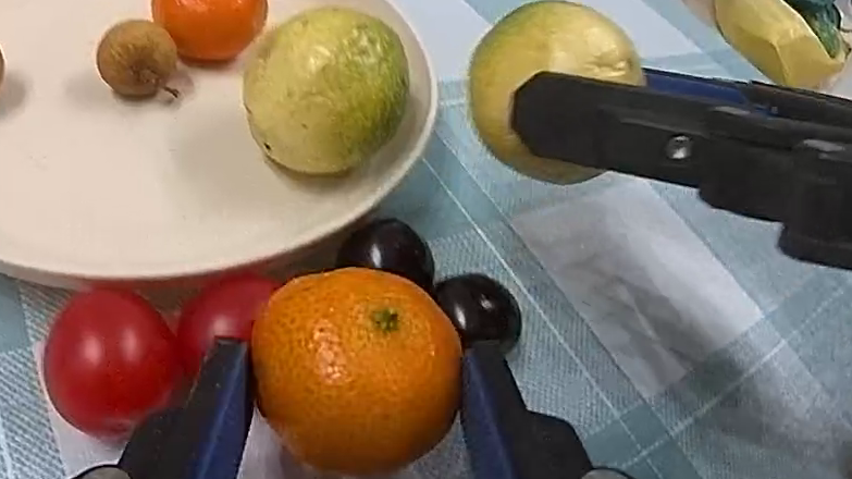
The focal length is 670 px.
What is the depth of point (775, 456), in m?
0.167
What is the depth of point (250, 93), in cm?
18.4
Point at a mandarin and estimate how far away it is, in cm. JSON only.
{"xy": [358, 354], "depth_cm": 11.1}
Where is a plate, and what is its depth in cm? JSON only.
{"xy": [68, 182], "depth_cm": 18.5}
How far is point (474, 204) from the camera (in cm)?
22.1
